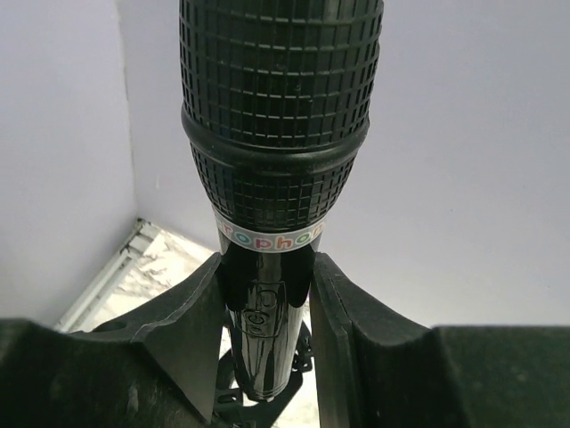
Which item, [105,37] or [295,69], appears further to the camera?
[105,37]

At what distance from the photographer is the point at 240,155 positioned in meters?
0.08

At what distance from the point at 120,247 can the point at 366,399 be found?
60.8 centimetres

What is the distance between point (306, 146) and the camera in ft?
0.26

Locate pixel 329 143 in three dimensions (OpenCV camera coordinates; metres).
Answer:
(0.010, -0.017, 0.081)

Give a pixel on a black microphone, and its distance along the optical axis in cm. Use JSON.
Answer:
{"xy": [280, 107], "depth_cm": 7.2}

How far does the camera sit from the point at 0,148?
0.28 metres

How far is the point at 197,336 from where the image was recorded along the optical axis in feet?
0.30

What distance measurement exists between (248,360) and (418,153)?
0.889 ft

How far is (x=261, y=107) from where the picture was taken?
72mm

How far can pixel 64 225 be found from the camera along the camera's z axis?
423 millimetres

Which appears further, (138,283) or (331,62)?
(138,283)

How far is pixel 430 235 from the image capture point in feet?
1.38

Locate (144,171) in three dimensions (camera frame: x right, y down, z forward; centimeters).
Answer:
(-21.5, -7.0, 52.3)

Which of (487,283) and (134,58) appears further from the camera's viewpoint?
(487,283)

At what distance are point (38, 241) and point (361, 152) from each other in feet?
1.22

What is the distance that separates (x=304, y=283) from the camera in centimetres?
12.8

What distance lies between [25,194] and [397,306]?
1.671ft
